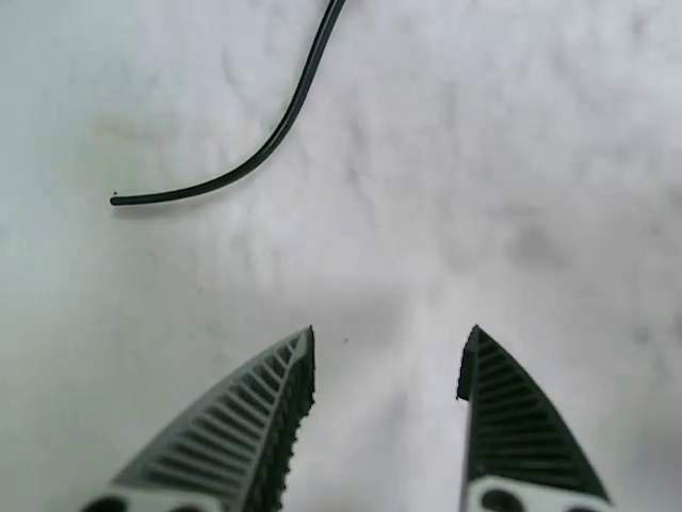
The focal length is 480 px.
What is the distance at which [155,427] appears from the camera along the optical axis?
0.513 ft

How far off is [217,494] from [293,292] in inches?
2.98

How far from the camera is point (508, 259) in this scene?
0.136m

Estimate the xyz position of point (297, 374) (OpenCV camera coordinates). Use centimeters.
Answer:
(-0.8, 2.8, 10.8)

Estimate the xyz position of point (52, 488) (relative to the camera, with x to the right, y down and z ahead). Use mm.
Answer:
(-93, 80, 162)

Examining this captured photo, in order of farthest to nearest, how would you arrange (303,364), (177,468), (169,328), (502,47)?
(169,328) > (502,47) > (303,364) > (177,468)

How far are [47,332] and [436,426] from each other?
129mm

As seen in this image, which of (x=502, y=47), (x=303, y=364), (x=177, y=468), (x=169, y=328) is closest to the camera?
(x=177, y=468)

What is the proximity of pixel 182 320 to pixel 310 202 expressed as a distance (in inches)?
2.18

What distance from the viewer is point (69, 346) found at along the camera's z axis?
161mm

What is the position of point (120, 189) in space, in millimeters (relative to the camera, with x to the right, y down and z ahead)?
(-67, -19, 156)

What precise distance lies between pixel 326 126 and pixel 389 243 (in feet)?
0.128

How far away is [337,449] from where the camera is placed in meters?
0.146

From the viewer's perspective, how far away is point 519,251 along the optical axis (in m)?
0.136

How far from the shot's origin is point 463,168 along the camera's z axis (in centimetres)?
13.7

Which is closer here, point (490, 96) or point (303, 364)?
point (303, 364)

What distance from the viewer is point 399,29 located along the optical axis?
13.8 cm

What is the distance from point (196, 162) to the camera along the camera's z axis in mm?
151

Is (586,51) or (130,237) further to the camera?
(130,237)

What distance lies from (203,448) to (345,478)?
0.247ft

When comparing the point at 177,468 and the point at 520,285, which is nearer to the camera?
the point at 177,468

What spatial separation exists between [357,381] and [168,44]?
0.388 ft

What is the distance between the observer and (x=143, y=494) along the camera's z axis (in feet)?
0.244
